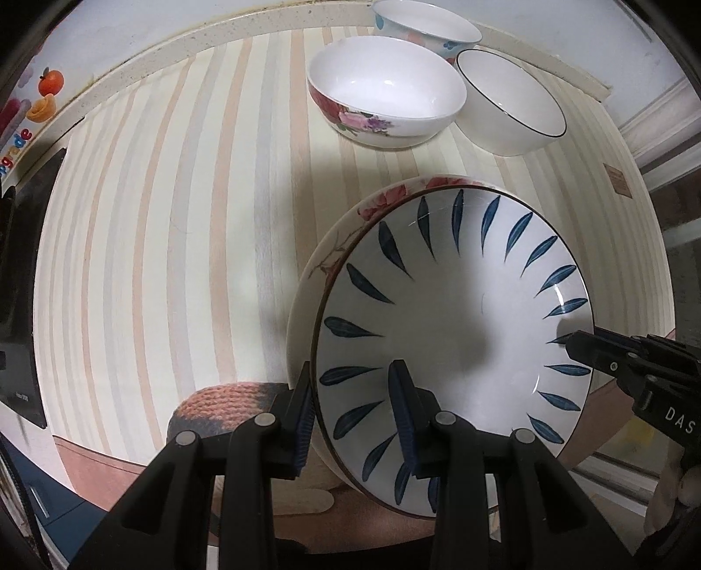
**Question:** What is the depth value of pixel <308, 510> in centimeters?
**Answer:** 15.3

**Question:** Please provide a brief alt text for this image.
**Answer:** Gripper jaws over crockery on a striped surface

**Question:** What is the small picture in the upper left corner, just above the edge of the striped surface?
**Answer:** A red-orange fruit picture

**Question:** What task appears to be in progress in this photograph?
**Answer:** Handling or stacking dishes

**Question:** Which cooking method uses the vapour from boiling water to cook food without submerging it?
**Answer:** Steaming

